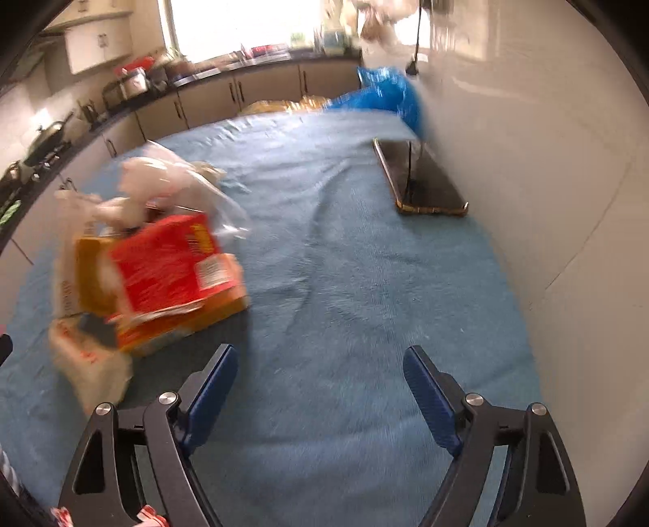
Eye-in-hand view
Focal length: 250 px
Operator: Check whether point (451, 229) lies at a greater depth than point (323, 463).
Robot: Yes
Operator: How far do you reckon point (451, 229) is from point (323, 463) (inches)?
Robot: 8.6
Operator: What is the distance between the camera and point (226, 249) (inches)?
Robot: 8.2
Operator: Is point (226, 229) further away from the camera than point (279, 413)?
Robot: Yes
